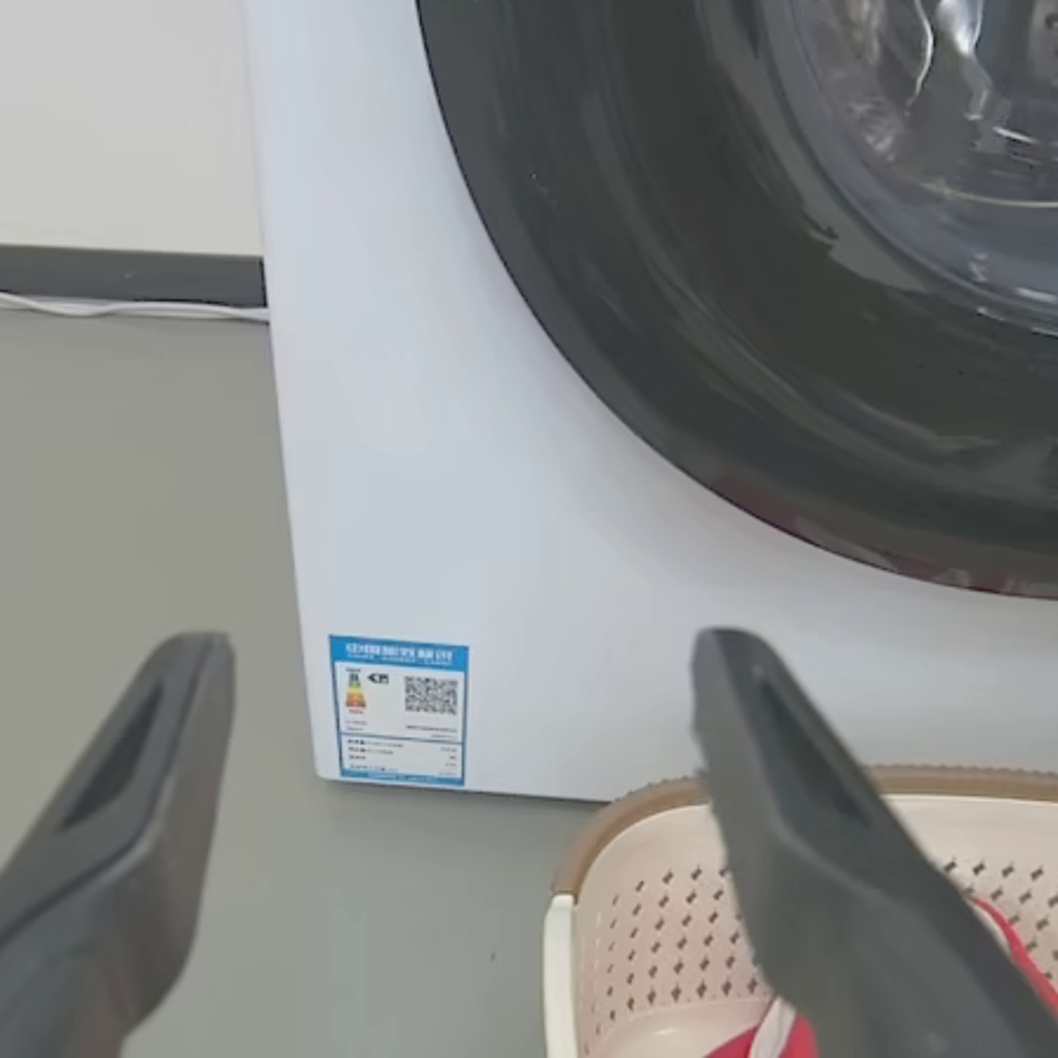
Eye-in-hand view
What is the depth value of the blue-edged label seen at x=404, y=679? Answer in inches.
22.9 inches
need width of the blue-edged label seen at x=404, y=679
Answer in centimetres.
6.7 centimetres
